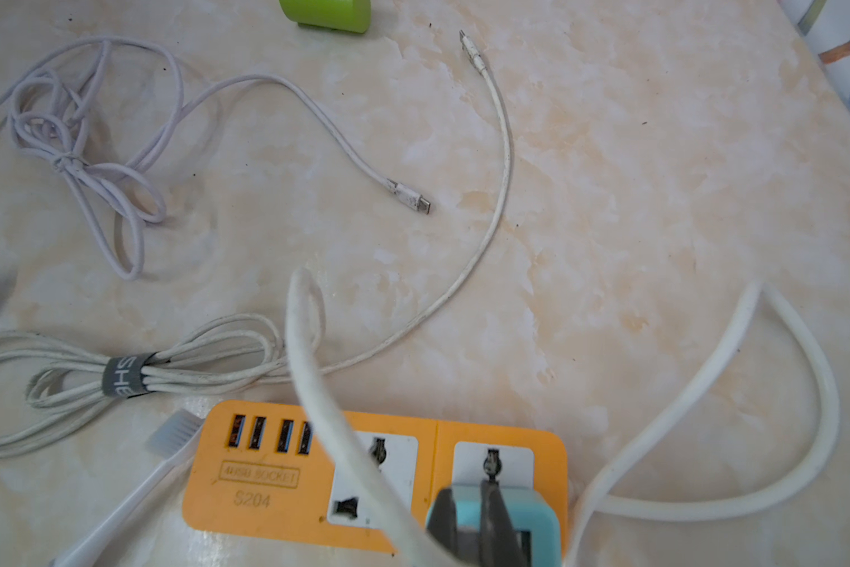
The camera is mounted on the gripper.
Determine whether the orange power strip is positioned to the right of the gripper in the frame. No
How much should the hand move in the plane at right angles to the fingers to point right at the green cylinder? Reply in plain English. In the plane normal to the approach direction, the tool must move to align with the green cylinder by 9.6 cm to the left and 14.4 cm up.
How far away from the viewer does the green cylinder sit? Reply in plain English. The distance from the camera to the green cylinder comes out to 25.8 cm.
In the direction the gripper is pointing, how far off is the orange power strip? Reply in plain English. Counting only the direction the gripper points, the orange power strip is ahead of the jaw tips by 4.1 cm.
